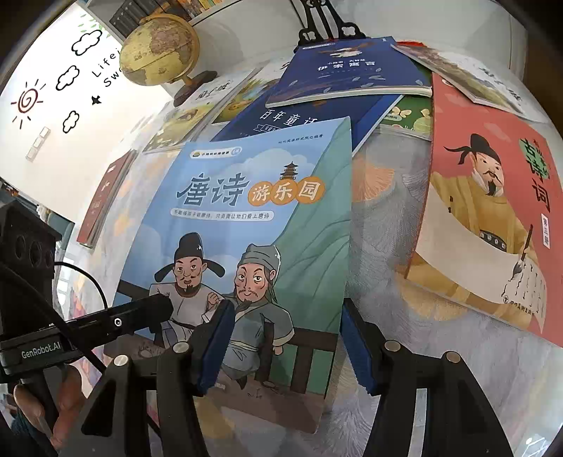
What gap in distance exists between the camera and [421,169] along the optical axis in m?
0.12

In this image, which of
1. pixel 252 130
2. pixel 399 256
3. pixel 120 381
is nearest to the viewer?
pixel 120 381

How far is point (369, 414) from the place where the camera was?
86mm

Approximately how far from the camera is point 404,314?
100 mm

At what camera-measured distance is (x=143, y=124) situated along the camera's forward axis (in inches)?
19.81

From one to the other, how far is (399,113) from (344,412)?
0.22 meters

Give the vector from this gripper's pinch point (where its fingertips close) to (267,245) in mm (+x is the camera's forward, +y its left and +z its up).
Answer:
(9, 12, 39)

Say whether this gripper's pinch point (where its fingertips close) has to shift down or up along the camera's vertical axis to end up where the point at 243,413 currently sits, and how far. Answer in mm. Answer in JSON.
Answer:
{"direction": "down", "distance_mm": 71}

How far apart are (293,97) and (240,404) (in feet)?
0.85

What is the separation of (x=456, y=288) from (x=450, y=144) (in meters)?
0.10

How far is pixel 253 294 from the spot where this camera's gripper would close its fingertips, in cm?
2.2

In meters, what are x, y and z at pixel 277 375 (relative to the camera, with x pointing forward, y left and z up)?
(0.112, 0.004, -0.074)

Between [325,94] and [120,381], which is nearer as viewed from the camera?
[120,381]

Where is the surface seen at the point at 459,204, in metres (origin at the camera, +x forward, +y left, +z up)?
(0.095, -0.103, 0.026)

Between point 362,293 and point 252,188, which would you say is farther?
point 252,188

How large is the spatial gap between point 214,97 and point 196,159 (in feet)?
0.64

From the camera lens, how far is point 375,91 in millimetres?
141

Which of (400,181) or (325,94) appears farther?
(325,94)

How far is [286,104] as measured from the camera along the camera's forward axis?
179 millimetres

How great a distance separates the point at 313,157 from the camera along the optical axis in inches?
5.81

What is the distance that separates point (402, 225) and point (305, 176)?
0.07m

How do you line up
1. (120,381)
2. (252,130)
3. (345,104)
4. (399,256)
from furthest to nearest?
(252,130) > (345,104) > (399,256) > (120,381)

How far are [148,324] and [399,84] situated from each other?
273 millimetres

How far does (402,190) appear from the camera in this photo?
0.408 ft

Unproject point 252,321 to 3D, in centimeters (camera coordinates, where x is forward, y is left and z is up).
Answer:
(12.6, 2.0, -4.4)

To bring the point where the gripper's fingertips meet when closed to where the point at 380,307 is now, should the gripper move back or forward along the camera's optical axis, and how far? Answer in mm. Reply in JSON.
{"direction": "back", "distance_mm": 22}

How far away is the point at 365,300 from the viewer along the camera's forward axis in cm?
11.2
